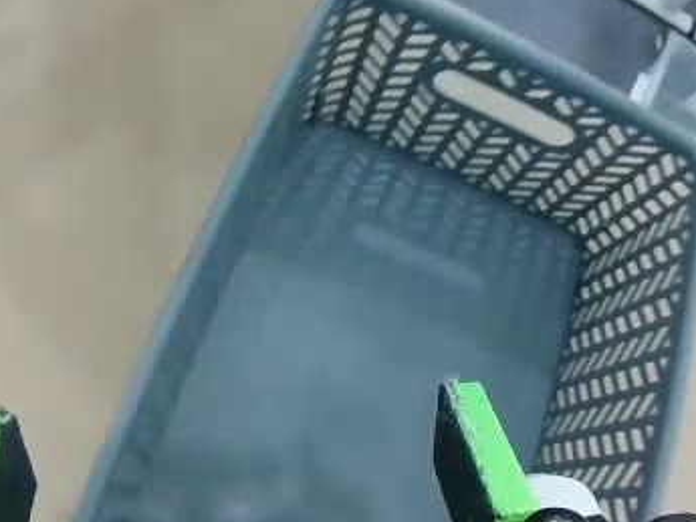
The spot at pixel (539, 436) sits 0.411 m from the camera.
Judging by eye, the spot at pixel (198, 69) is 0.441 m from the camera.
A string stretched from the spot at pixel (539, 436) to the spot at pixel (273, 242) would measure 0.190 m.
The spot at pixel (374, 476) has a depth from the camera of 0.384 m.
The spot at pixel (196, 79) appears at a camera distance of 0.439 m.
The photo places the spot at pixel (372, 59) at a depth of 0.383 m.
